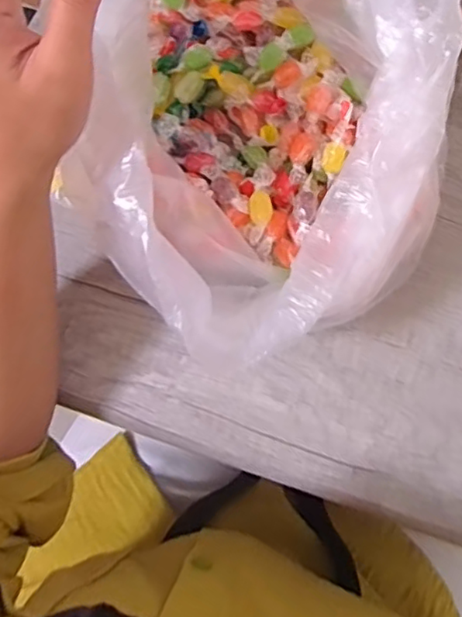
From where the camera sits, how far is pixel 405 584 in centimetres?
48.6

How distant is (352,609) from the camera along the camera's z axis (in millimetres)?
351

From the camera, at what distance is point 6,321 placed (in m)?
0.294

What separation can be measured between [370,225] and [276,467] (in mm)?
150

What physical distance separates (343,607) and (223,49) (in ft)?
1.056

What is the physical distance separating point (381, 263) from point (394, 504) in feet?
0.441

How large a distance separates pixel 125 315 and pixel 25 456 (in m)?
0.085

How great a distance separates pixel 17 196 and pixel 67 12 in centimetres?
8.5

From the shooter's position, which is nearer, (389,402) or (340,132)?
(340,132)

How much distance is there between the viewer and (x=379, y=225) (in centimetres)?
27.8

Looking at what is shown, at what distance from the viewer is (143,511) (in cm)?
50.2

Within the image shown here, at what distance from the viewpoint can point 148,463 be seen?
523 mm

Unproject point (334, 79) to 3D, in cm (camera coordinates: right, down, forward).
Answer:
(6.3, -14.0, 33.0)

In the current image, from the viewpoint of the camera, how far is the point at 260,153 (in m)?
0.355

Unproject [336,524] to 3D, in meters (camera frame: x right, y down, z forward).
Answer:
(0.086, 0.156, 0.504)

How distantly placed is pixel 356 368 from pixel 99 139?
0.196 m

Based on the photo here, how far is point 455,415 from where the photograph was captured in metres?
0.350

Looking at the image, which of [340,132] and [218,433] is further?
[218,433]

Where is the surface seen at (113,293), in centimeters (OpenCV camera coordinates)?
(-6.9, -1.5, 37.4)

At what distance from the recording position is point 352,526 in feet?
1.648
